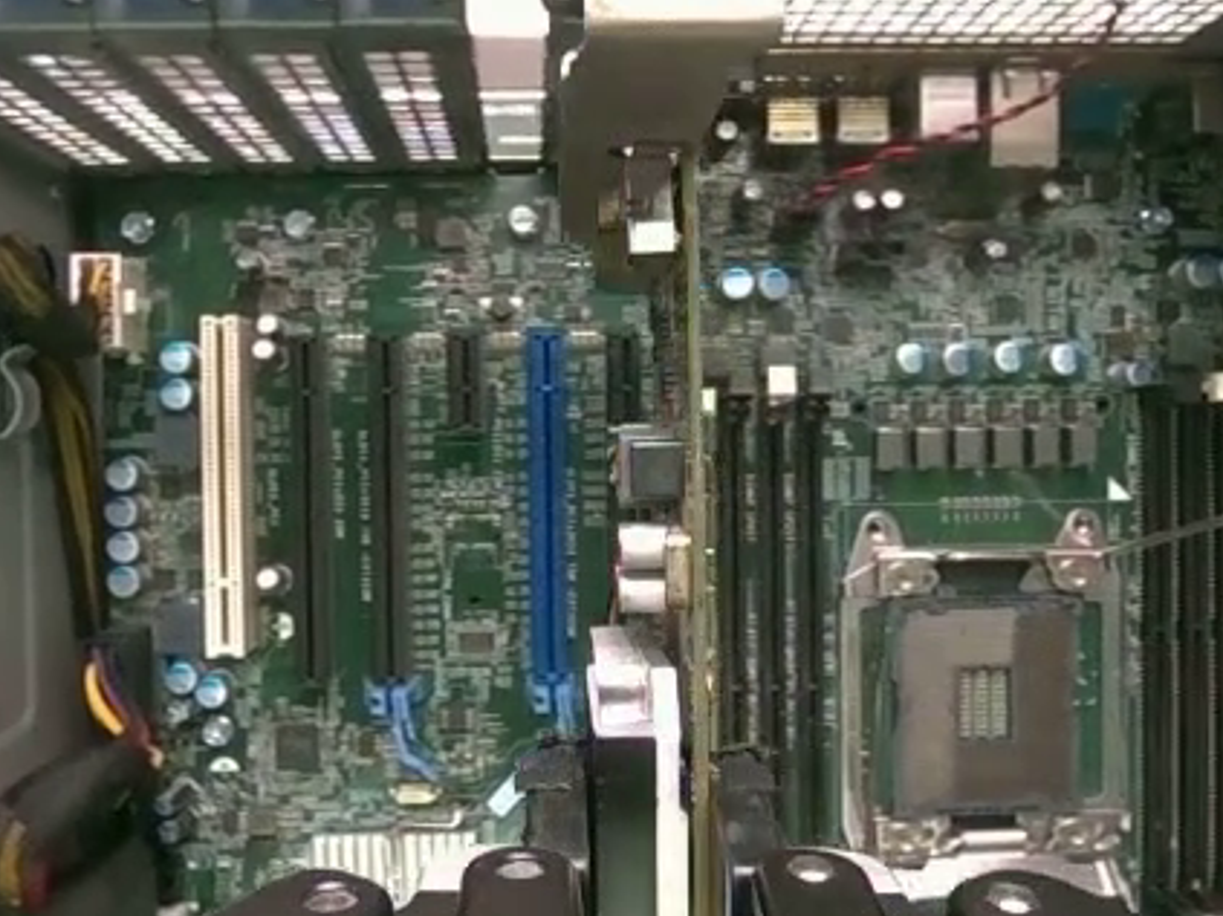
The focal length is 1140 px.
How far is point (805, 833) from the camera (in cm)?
29.8
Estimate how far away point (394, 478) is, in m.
0.29
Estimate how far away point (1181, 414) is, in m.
0.30
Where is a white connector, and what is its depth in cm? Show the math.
Position in the image: (221, 333)
Opposite edges: (224, 316), (230, 657)
Size in the image = sqrt((230 - 224)^2 + (657 - 316)^2) = 341 px
Actual size: about 8.5 cm
Depth = focal length * actual size / size in the image = 1140 * 8.5 / 341 = 28.4 cm
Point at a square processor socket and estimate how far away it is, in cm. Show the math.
Position in the image: (984, 723)
Opposite edges: (983, 605), (983, 810)
Size in the image = 810 - 605 = 205 px
Actual size: about 5.5 cm
Depth = focal length * actual size / size in the image = 1140 * 5.5 / 205 = 30.6 cm
